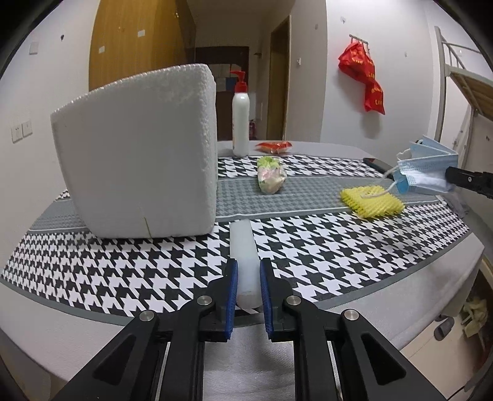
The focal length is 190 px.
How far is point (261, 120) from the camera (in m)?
3.024
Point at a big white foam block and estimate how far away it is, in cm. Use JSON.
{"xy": [139, 154], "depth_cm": 13.6}
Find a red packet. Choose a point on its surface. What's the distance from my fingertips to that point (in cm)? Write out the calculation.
Where the fingertips would meet: at (247, 264), depth ≈ 13.1 cm
Red packet: at (274, 146), depth ≈ 43.2 cm
Ahead = object depth - fingertip depth = 43.2 - 13.1 = 30.1 cm
Right of the fingertips ≈ 6.4 cm
Down from the fingertips ≈ -19.6 cm
Straight-line distance = sqrt(ahead^2 + right^2 + down^2) = sqrt(30.1^2 + 6.4^2 + (-19.6)^2) = 36.5 cm
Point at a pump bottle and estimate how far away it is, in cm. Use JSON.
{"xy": [240, 123], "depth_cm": 37.3}
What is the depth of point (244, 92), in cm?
35.2
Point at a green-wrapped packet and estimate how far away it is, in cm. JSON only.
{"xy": [271, 176], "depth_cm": 26.5}
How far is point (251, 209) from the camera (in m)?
0.239
